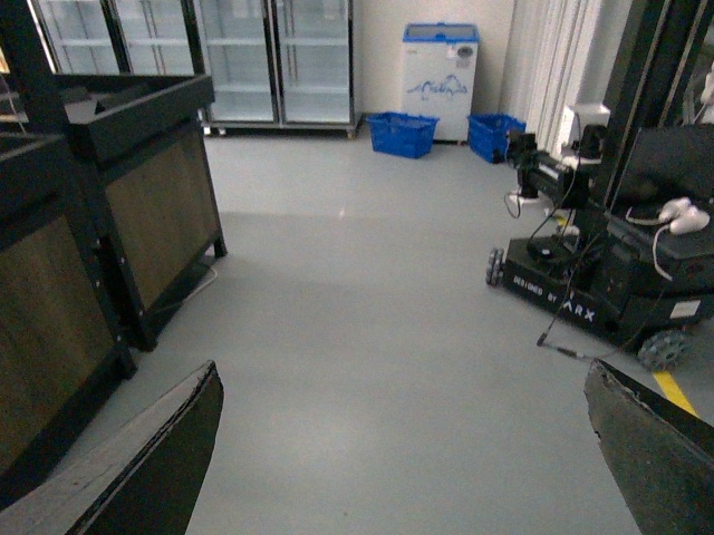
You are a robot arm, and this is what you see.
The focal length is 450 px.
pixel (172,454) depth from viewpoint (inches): 3
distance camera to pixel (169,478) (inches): 3
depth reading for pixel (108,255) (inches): 48
